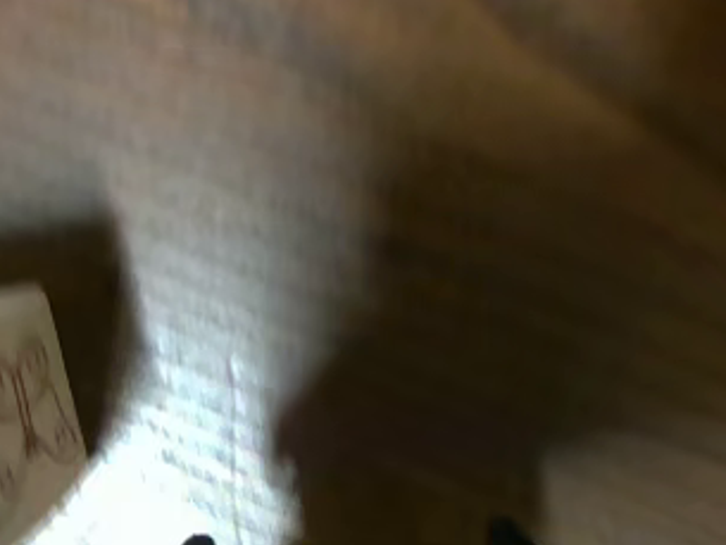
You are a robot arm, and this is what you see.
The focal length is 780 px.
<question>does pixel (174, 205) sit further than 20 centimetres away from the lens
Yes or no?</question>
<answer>No</answer>
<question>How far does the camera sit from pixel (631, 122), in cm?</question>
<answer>10.2 centimetres</answer>
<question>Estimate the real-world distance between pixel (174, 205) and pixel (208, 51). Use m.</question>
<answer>0.021 metres</answer>
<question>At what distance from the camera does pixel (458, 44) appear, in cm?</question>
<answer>10.1 centimetres</answer>
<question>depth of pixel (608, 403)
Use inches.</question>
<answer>4.3 inches</answer>
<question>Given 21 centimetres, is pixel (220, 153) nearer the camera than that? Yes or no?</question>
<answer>Yes</answer>
